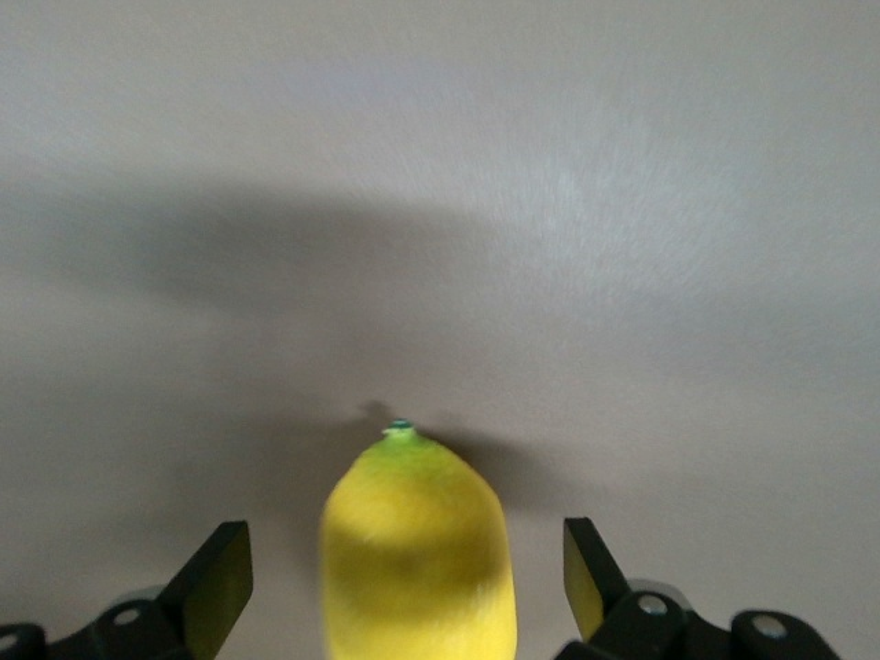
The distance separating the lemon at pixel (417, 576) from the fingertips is 0.027 metres.
